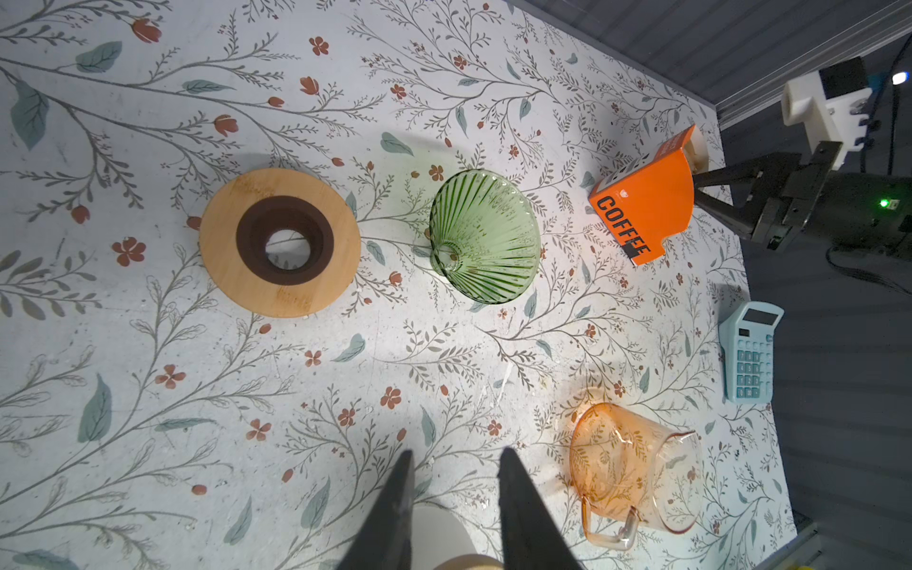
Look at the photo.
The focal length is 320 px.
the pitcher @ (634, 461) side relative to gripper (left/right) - right
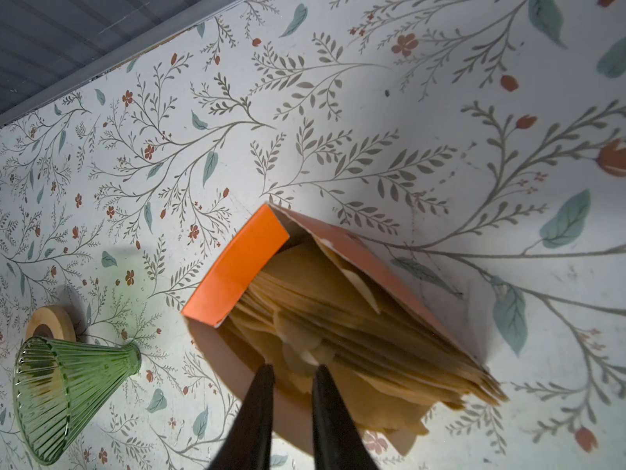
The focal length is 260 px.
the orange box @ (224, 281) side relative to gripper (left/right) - left
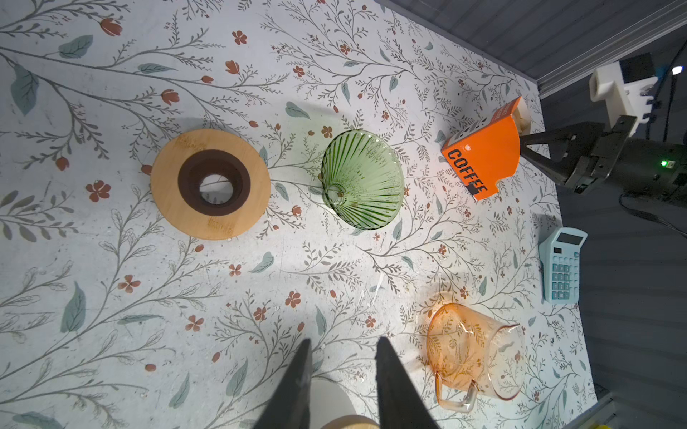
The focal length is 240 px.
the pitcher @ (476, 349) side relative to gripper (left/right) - right
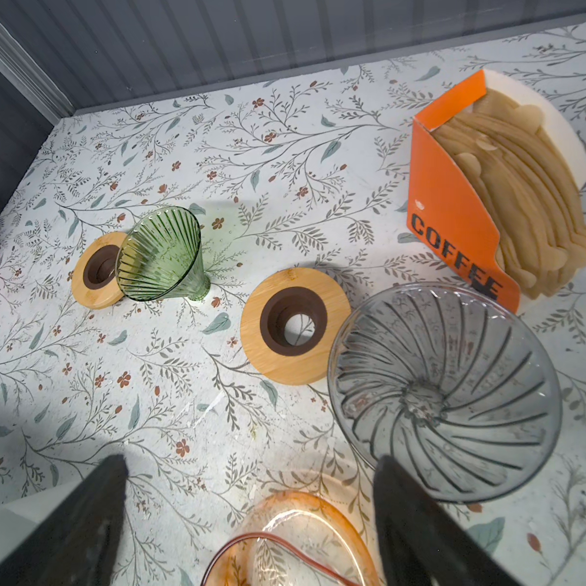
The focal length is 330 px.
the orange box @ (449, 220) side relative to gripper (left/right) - right
